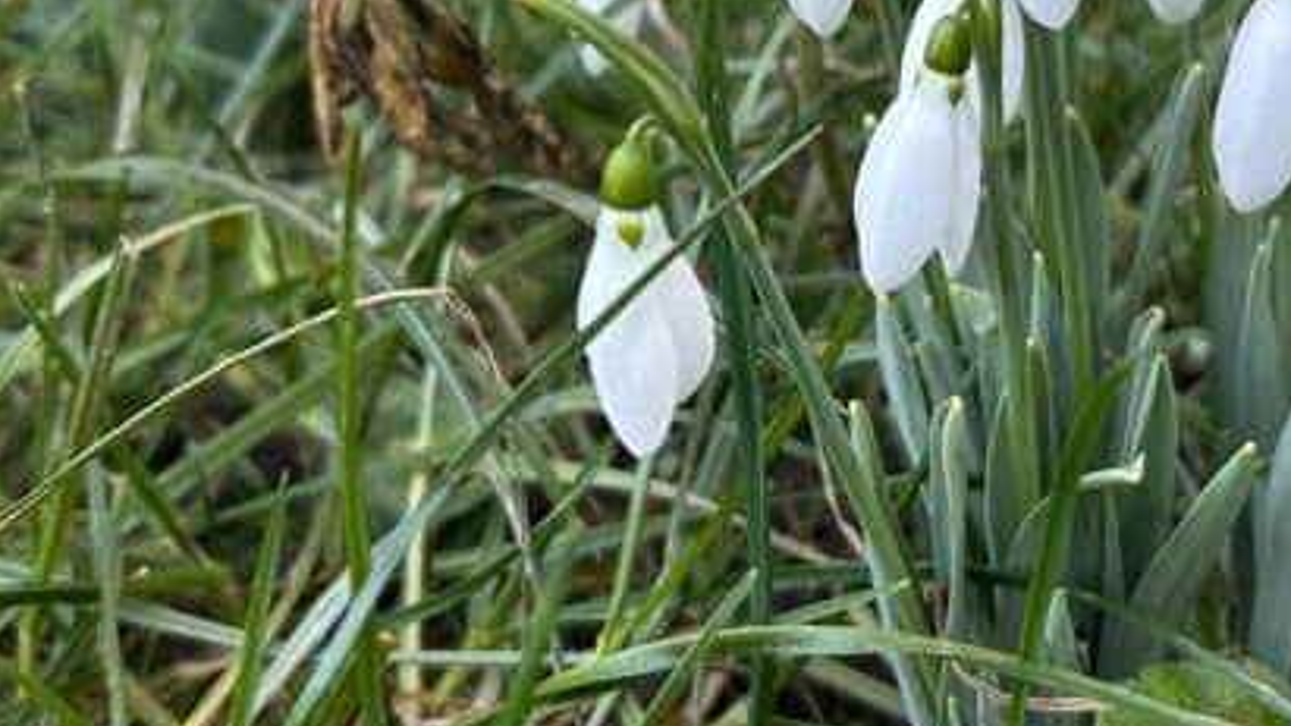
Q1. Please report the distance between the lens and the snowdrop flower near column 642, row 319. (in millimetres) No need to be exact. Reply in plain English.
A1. 283 mm.

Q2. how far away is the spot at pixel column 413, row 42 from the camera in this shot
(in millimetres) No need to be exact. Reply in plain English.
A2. About 344 mm from the camera.

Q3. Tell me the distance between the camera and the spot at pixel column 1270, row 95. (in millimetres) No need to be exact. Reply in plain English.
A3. Close to 287 mm.

